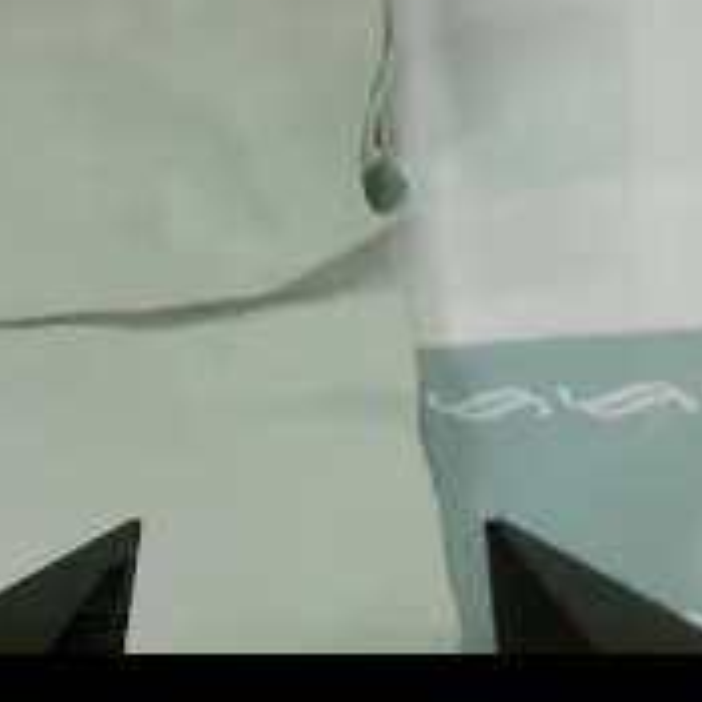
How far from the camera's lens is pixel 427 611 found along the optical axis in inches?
11.80

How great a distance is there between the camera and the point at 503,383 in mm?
253

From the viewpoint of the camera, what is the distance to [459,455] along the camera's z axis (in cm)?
26.9

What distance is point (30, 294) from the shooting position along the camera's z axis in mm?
295

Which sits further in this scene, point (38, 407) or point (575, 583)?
point (38, 407)

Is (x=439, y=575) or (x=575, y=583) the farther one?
(x=439, y=575)

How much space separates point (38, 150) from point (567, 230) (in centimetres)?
15.4

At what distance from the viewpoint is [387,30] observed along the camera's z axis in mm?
220

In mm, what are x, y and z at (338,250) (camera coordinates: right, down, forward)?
(-3, -27, 252)

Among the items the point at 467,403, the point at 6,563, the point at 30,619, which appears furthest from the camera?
the point at 6,563

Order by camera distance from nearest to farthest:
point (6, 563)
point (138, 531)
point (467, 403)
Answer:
point (138, 531) < point (467, 403) < point (6, 563)

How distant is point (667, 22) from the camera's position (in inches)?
7.93

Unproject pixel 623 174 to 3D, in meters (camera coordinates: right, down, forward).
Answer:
(0.063, -0.041, 0.218)

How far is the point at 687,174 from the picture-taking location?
214mm

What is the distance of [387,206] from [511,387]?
2.35 inches

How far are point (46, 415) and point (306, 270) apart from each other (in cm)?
12.1

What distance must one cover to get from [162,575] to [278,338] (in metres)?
0.117

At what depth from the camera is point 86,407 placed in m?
0.310

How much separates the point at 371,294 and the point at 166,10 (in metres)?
0.091

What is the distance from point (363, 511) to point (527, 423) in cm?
6.4

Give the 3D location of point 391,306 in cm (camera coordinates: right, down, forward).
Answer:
(1.1, -1.2, 25.4)

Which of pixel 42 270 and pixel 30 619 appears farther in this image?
pixel 42 270

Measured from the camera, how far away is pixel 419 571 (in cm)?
29.4
